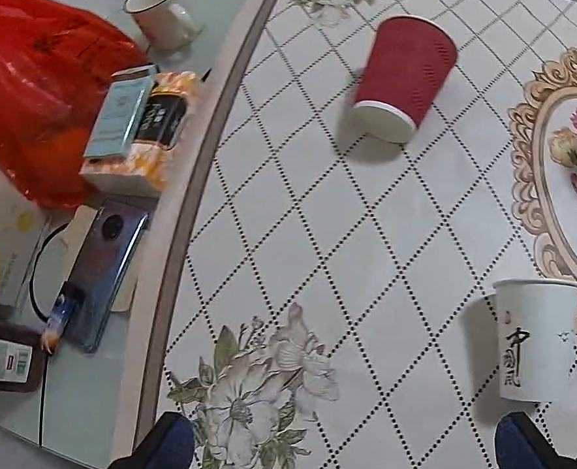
viewer distance to point column 202, row 108: 45.2 centimetres
point-to-point distance point column 383, row 457–point column 480, row 86: 40.2 centimetres
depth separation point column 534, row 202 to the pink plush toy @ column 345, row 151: not in this picture
the mug @ column 162, row 8 observed depth: 45.4 centimetres
pixel of the white paper cup: column 532, row 341
phone in view: yes
